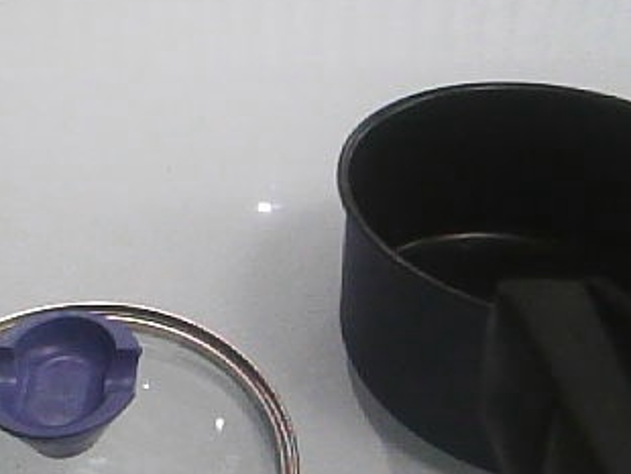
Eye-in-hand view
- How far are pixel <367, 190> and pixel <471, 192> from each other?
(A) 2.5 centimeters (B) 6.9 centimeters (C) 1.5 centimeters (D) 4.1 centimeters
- (B)
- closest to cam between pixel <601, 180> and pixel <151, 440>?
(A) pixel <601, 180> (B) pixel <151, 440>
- (B)
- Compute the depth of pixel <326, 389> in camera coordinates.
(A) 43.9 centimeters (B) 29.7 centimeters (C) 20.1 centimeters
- (A)
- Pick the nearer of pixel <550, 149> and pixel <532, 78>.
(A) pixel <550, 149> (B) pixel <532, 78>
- (A)
